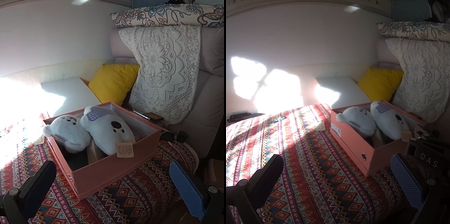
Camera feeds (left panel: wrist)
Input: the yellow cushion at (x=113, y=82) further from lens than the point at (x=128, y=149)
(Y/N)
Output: Y.
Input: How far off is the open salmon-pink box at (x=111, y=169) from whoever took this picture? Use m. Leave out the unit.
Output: 0.428
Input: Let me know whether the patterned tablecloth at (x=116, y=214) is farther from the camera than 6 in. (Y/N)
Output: Y.
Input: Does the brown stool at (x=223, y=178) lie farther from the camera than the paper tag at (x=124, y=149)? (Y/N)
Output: Y.
